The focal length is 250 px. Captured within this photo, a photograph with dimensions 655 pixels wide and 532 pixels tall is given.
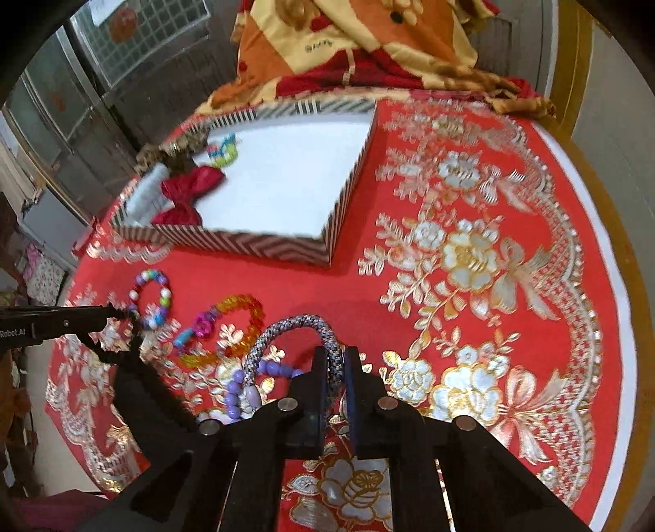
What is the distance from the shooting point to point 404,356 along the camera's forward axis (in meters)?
0.15

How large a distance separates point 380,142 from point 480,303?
21.3cm

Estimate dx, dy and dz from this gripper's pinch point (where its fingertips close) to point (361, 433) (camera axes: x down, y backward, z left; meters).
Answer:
(0.008, 0.060, -0.009)

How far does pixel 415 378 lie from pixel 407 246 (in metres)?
0.10

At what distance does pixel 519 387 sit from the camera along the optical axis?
124mm

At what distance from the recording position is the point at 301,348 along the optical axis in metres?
0.17

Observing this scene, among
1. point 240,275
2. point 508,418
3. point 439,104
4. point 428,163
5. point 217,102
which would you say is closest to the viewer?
point 508,418

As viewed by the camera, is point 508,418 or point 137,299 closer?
point 508,418

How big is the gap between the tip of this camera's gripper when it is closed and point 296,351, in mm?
44

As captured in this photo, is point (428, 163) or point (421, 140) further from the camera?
point (421, 140)

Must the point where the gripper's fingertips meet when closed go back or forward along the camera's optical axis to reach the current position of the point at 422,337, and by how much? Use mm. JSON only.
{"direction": "forward", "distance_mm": 25}

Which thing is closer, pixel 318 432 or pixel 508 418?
pixel 318 432

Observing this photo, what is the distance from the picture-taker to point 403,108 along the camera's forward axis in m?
0.29

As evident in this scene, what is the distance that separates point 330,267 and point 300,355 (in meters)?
0.07

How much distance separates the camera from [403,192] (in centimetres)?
21.3

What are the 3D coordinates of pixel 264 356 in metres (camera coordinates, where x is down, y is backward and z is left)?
(0.046, -0.169, 0.046)

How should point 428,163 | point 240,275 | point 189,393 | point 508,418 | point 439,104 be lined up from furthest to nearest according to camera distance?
point 439,104 > point 428,163 > point 240,275 > point 189,393 > point 508,418

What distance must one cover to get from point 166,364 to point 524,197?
14.79 inches

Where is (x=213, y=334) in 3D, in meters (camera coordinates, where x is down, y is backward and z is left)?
(0.034, -0.183, 0.092)

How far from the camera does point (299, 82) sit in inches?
13.98

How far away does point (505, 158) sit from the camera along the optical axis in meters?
0.22

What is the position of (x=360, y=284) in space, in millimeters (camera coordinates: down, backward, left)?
(-4, -180, -21)

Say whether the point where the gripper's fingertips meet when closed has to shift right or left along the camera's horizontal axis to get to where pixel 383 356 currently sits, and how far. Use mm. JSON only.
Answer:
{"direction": "right", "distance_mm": 33}

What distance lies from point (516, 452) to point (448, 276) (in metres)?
0.14

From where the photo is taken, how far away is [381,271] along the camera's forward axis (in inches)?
7.15

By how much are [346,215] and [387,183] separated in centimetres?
5.6

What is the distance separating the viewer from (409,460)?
5.2cm
